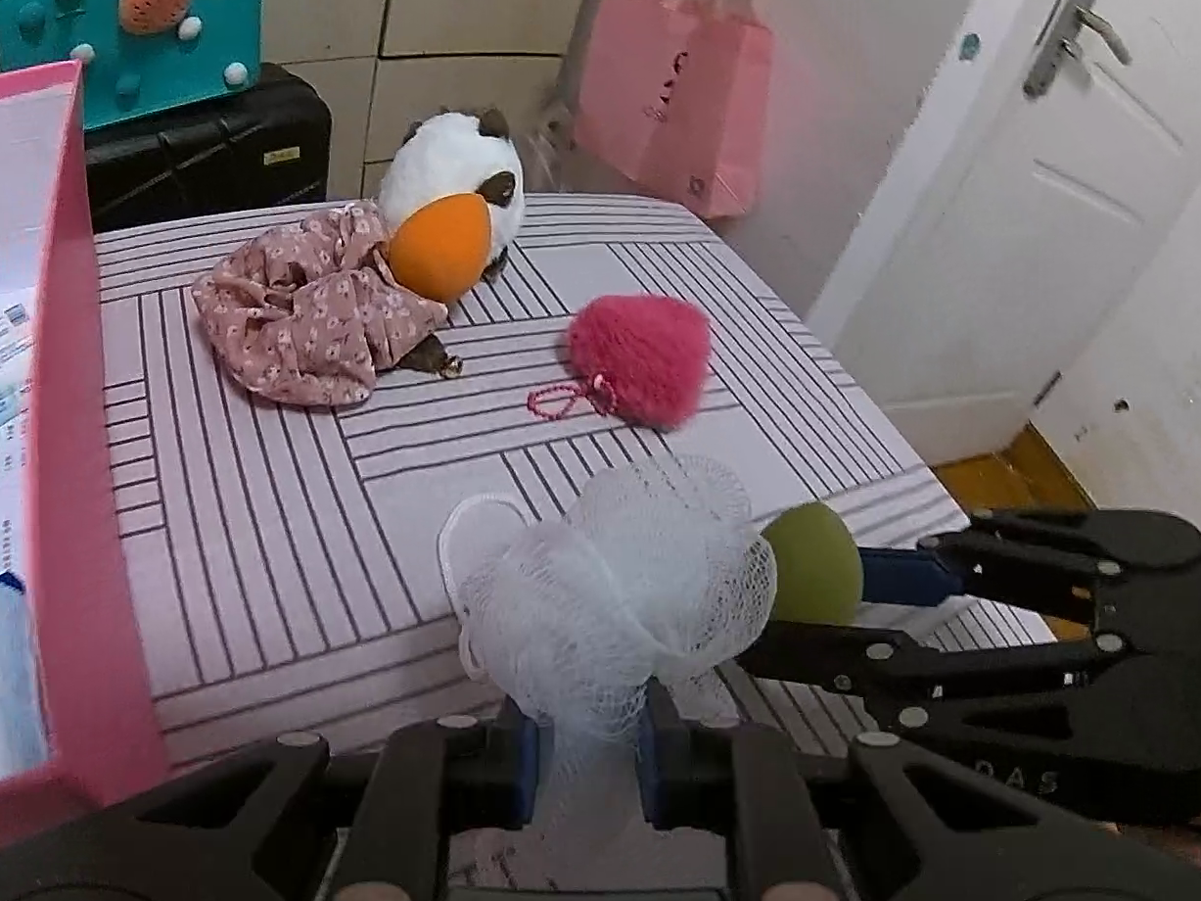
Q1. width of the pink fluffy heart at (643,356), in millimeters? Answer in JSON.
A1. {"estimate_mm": 64}

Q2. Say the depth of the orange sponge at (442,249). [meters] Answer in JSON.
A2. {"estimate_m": 0.274}

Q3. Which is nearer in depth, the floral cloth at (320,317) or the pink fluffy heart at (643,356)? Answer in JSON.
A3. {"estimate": "floral cloth"}

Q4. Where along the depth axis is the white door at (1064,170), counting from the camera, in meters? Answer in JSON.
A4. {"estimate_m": 0.814}

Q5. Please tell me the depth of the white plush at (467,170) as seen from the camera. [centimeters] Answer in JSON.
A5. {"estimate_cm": 29.7}

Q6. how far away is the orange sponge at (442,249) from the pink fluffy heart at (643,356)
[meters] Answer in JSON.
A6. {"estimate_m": 0.092}

